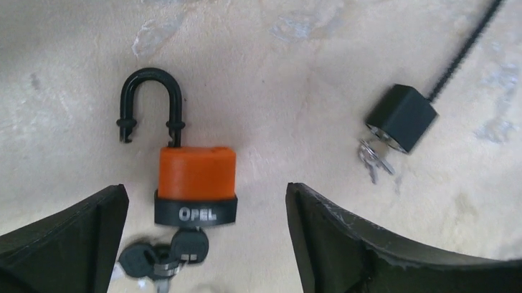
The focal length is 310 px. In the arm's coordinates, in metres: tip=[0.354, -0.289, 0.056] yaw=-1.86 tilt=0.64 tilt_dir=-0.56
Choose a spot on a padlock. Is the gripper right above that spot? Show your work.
Padlock: pixel (195, 195)
Spot straight below the gripper: (203, 179)
Gap right in the picture: about -0.005 m
Gap up in the picture: about -0.009 m
Picture right, in the arm's axes = (cos(yaw), sin(yaw)) = (cos(-1.86), sin(-1.86)) = (-0.285, -0.958)
Picture up, in the arm's axes = (-sin(yaw), cos(yaw)) = (0.958, -0.285)
Move = gap right * picture right + gap up * picture up = -0.005 * (-0.285, -0.958) + (-0.009) * (0.958, -0.285) = (-0.007, 0.007) m
Target = tip + move = (0.354, -0.289) + (-0.007, 0.007) = (0.347, -0.282) m
Distance to move = sqrt((-0.007)^2 + 0.007^2) = 0.010 m
Lined up (within 0.02 m)? 0.010 < 0.02, so yes
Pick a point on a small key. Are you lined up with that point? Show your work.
Small key: pixel (191, 241)
Spot straight below the gripper: (203, 179)
Gap right in the picture: about -0.007 m
Gap up in the picture: about -0.041 m
Picture right, in the arm's axes = (cos(yaw), sin(yaw)) = (cos(-1.86), sin(-1.86)) = (-0.285, -0.958)
Picture up, in the arm's axes = (-sin(yaw), cos(yaw)) = (0.958, -0.285)
Move = gap right * picture right + gap up * picture up = -0.007 * (-0.285, -0.958) + (-0.041) * (0.958, -0.285) = (-0.037, 0.018) m
Target = tip + move = (0.354, -0.289) + (-0.037, 0.018) = (0.317, -0.271) m
Distance to move = sqrt((-0.037)^2 + 0.018^2) = 0.041 m
Lined up (within 0.02 m)? 0.041 >= 0.02, so no
